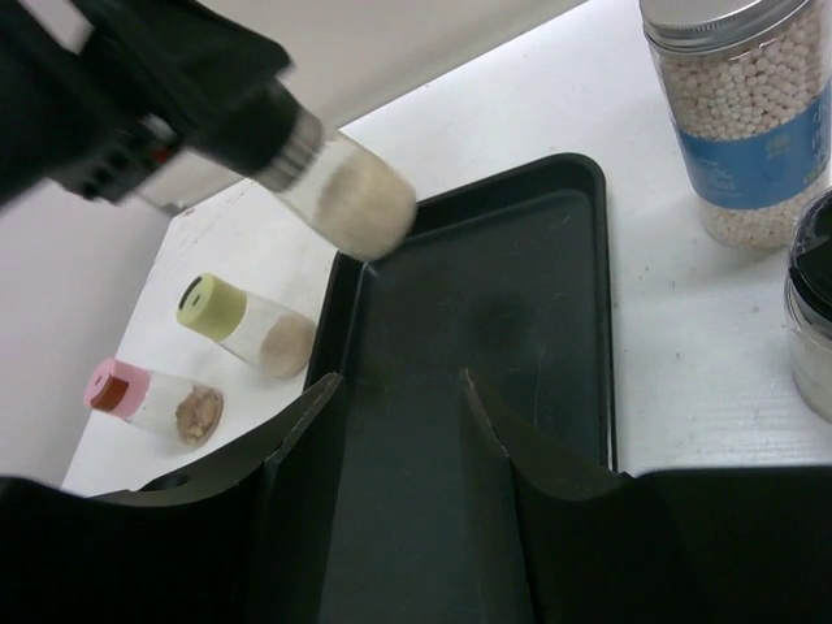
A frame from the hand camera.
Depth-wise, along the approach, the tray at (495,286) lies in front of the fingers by 17cm.
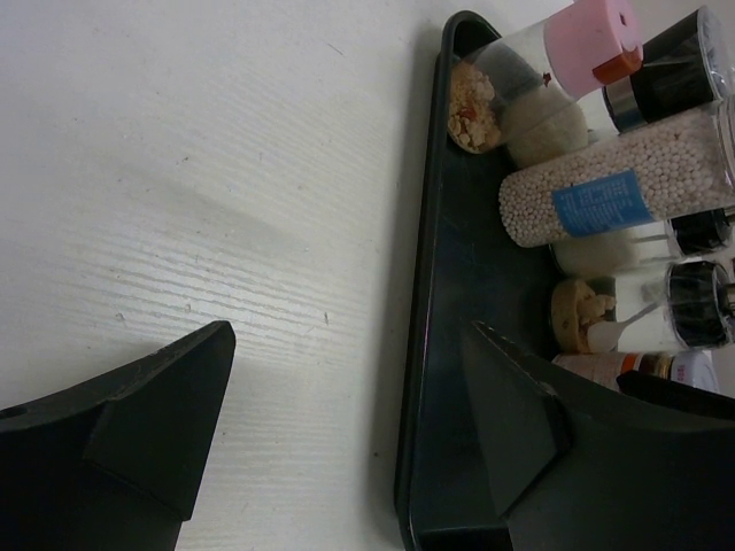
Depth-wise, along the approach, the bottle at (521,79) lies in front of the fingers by 17cm.
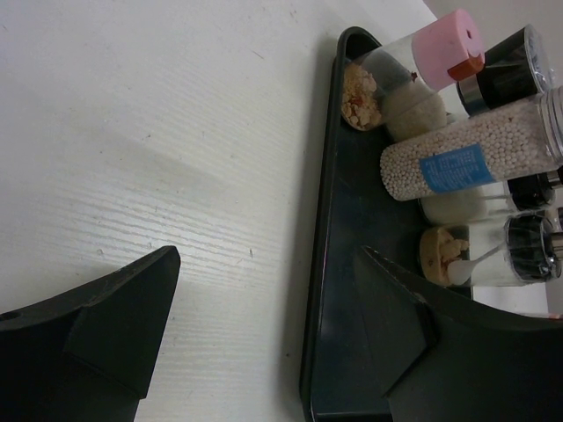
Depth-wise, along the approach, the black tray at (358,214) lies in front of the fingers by 11cm.
